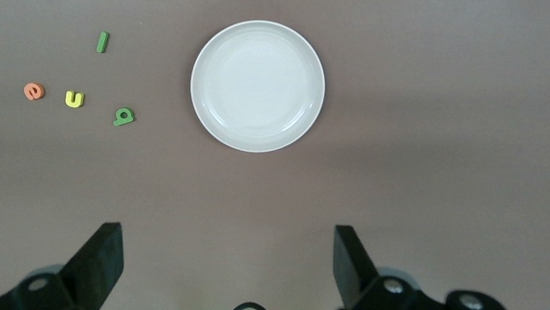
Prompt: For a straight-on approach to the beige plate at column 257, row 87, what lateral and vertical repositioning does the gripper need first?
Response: 1.9 centimeters right, 3.7 centimeters up

